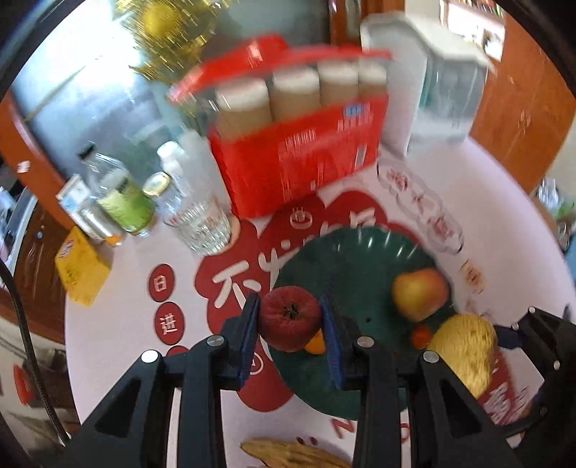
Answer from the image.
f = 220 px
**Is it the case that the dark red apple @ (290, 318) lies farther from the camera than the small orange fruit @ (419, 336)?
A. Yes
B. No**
B

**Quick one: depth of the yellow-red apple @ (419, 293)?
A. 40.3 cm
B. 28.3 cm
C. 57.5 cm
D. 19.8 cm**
D

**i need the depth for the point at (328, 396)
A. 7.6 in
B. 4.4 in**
A

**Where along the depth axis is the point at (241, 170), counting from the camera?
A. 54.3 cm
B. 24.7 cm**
B

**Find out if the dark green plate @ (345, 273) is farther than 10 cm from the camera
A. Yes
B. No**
A

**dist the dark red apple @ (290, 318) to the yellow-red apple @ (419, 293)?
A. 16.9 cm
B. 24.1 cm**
A

